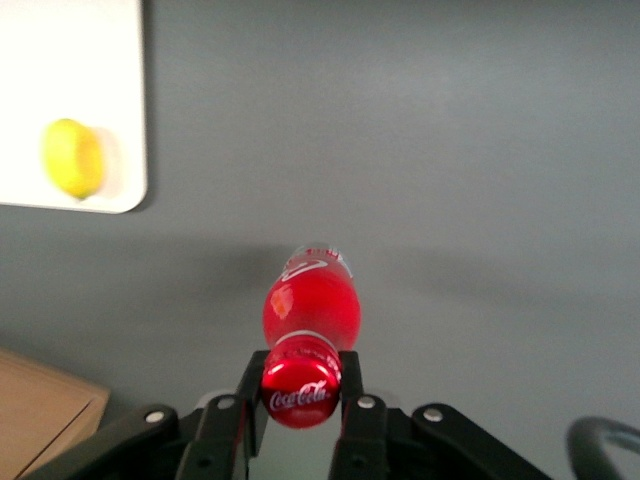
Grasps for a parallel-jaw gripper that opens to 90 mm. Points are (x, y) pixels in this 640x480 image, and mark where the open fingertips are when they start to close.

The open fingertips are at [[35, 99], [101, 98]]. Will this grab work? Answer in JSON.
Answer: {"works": false, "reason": "misses"}

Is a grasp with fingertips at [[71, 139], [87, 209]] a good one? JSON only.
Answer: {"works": false, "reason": "finger_hits_object"}

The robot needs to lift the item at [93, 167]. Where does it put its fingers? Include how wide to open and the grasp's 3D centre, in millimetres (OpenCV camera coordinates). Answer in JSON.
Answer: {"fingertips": [[39, 155], [119, 167]], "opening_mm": 87, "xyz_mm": [-266, -86, 415]}

